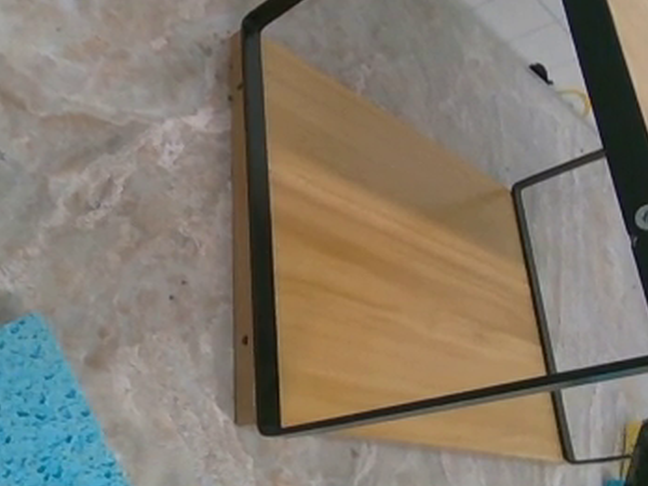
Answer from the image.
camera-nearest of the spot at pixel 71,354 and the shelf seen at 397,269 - The spot at pixel 71,354.
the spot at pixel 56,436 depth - 22.2 cm.
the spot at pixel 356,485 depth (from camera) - 34.6 cm.
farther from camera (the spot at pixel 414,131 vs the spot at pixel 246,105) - The spot at pixel 414,131.
